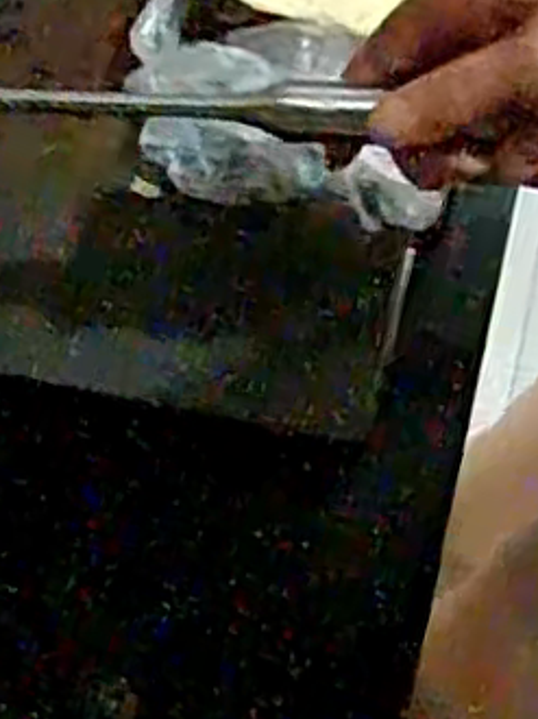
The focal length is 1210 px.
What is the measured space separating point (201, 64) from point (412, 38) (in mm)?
161

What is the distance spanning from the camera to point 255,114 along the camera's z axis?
43.0cm

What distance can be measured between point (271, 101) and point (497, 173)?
0.08 meters

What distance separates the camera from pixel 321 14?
1.814ft

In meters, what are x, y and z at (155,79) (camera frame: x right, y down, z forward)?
(-0.053, -0.129, 0.563)

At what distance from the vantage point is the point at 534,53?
0.40 meters

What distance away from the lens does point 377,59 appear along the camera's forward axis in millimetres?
431

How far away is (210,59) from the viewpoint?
558 mm

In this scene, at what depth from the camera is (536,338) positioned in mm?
1542

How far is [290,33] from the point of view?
554 mm

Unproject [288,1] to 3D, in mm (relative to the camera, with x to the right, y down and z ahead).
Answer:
(8, -161, 556)

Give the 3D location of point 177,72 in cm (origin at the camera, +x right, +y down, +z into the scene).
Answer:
(-4.3, -13.1, 56.0)

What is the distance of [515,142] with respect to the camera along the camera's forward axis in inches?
16.61

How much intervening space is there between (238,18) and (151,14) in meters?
0.04

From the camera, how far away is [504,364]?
1.57 meters
